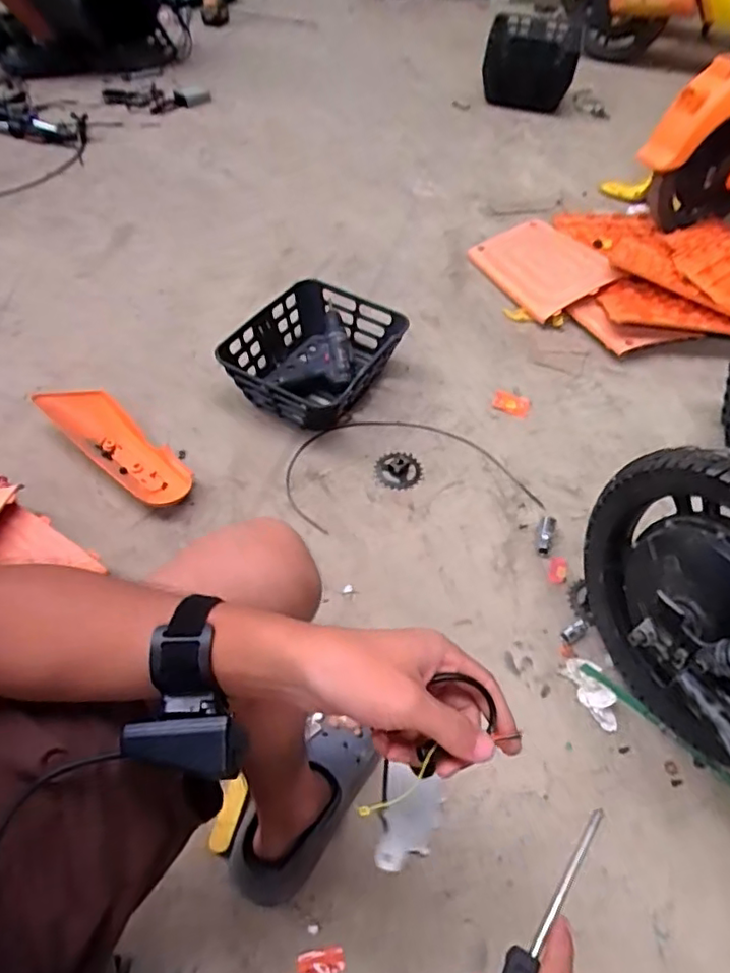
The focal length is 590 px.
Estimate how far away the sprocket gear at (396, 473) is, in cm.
107.6
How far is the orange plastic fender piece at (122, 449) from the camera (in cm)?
105.4
